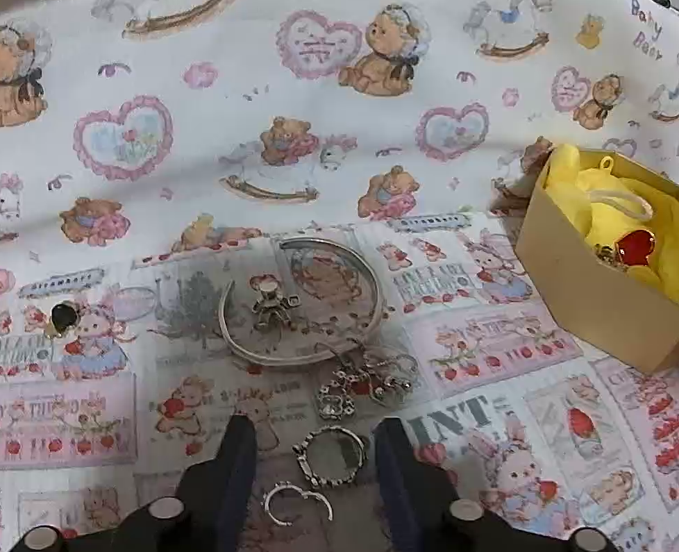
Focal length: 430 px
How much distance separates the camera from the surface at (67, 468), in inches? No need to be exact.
Roughly 4 in
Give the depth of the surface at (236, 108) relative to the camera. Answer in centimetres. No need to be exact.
Roughly 14 cm
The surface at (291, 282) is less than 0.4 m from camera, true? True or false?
True
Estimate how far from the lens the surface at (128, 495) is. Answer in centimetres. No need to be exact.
Roughly 10 cm
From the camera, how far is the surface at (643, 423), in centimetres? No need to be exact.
Roughly 13 cm
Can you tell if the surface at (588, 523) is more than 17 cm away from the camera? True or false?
False
